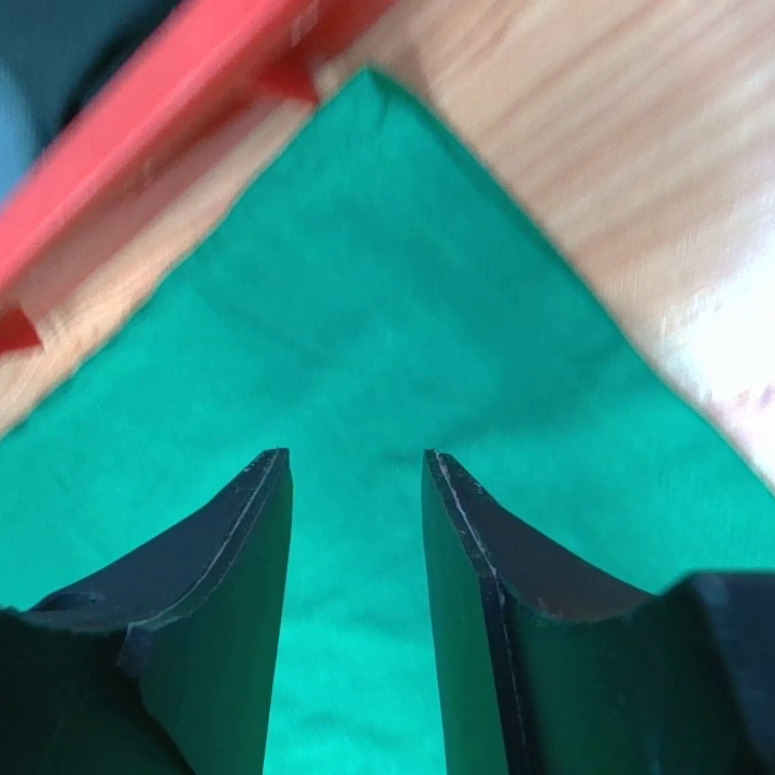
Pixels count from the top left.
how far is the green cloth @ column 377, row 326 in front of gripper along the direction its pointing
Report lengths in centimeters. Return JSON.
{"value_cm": 7.0}
